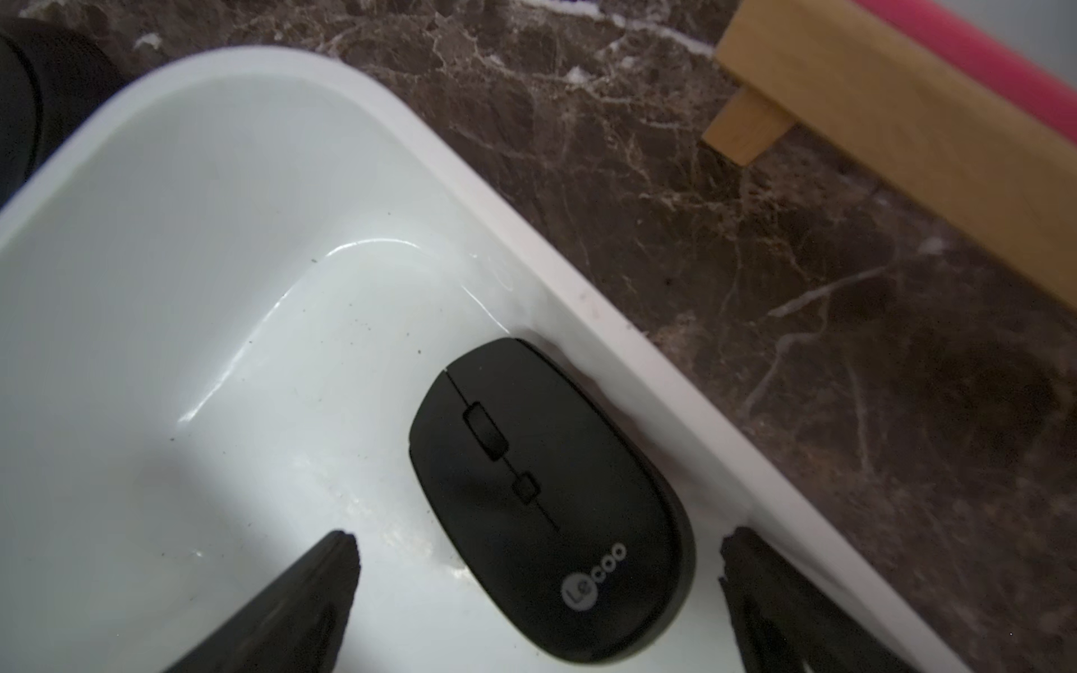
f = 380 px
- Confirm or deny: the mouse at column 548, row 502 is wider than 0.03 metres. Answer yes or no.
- yes
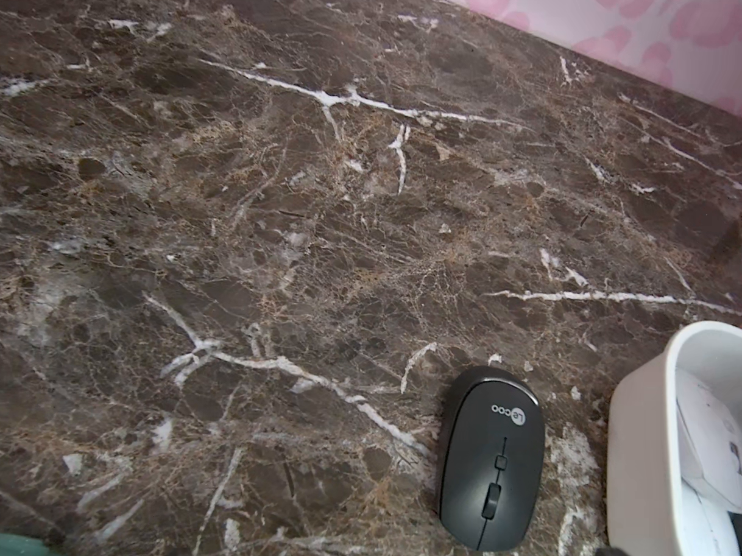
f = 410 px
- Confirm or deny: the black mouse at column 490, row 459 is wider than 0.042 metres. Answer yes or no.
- yes
